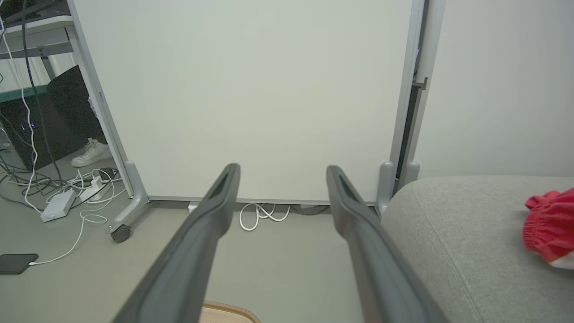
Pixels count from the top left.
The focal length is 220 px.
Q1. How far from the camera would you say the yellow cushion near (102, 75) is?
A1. I can't tell, because I don't see any yellow cushion.

Q2. How far off is point (397, 227) from whoever took this picture?
A2. Roughly 15.7 inches from the viewpoint.

Q3. How much distance separates the camera from point (89, 189)?
A3. About 43.0 inches from the camera.

Q4. Which one is closer up, point (286, 68) or the seat near (448, 237)?
A4. The seat near (448, 237), it seems.

